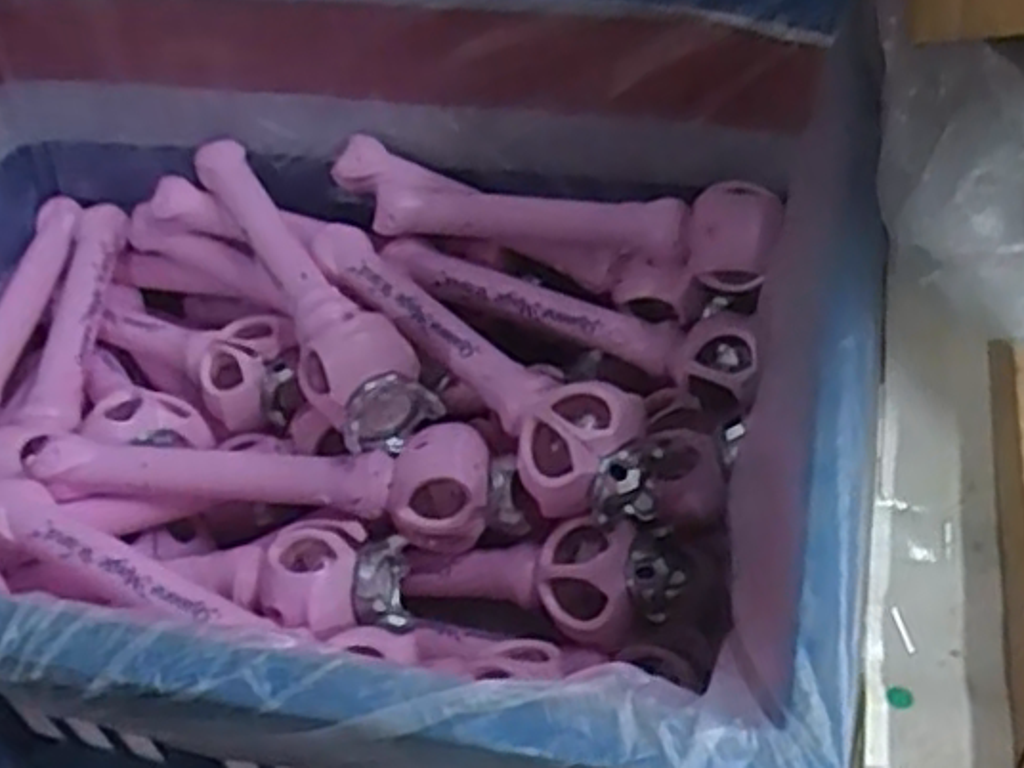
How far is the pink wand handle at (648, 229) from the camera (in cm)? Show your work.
Edges: (332, 172), (780, 230)
Physical size ≈ 37.1 cm
Size in pixels = √((780 − 332)² + (230 − 172)²) = 452 px
Focal length ≈ 1080 px
Depth = focal length × physical size ÷ size in pixels = 1080 × 37.1 ÷ 452 = 88.6 cm
